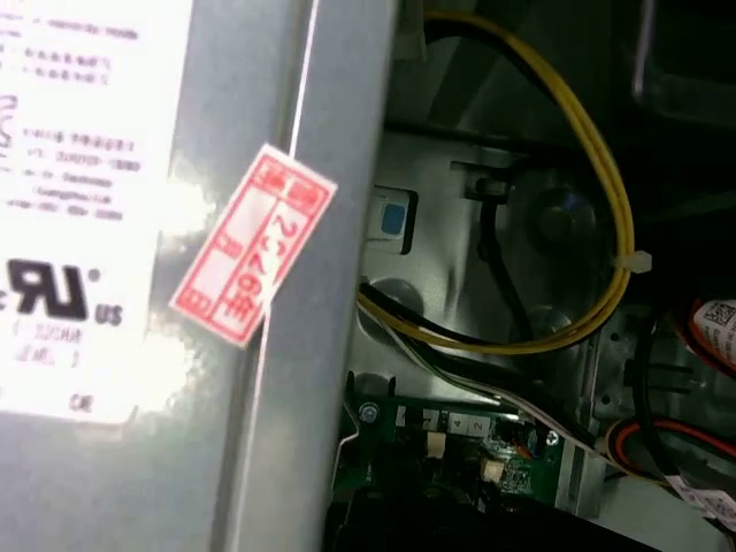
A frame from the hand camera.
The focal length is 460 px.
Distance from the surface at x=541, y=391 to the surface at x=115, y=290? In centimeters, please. 17.3
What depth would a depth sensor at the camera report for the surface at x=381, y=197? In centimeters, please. 19.0
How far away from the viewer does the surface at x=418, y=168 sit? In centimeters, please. 19.1
